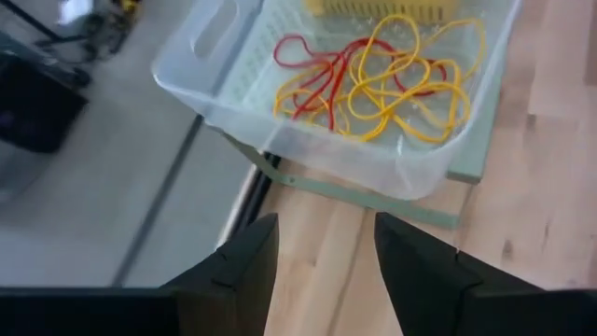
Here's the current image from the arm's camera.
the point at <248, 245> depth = 0.077 metres.
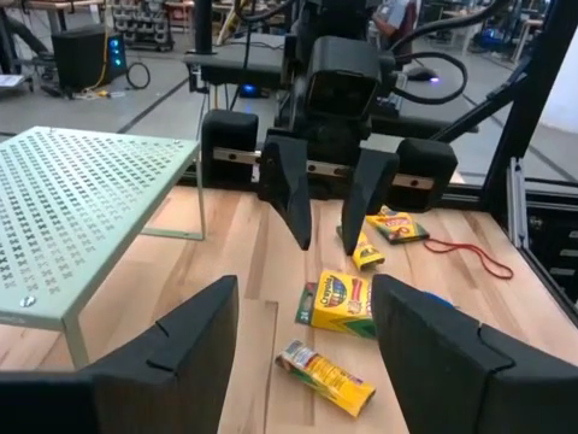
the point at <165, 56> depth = 5.388 metres.
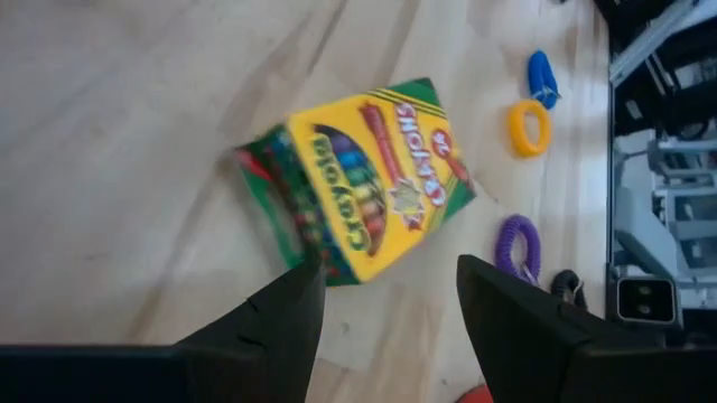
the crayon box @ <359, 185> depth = 0.154 metres.
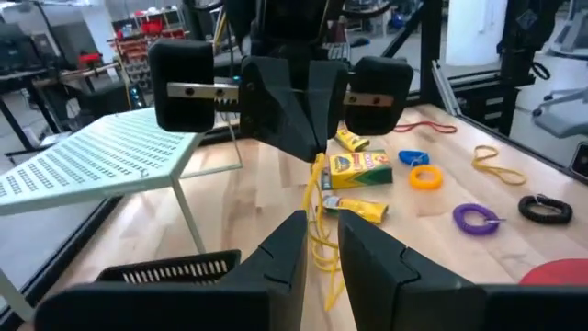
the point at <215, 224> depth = 0.454 metres.
